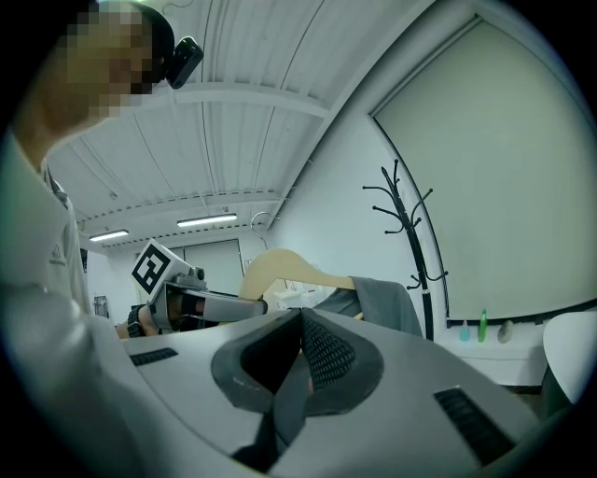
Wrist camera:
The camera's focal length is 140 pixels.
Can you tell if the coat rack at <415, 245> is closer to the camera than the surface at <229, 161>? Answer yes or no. Yes
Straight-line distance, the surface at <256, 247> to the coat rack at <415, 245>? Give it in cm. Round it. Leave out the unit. 413
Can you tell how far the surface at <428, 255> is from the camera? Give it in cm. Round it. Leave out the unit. 79
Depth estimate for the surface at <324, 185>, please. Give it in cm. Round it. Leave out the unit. 176
